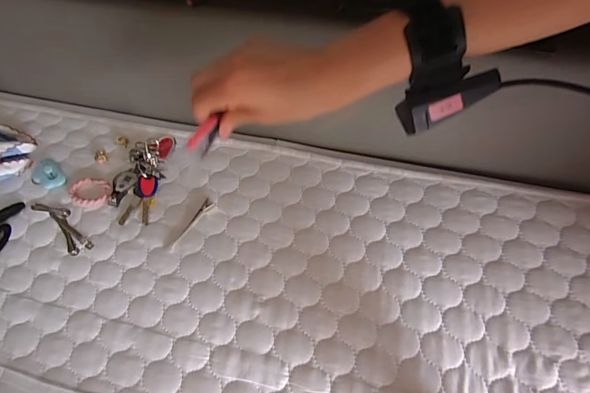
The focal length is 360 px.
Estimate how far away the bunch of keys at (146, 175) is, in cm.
50.9
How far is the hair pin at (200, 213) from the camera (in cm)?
47.4
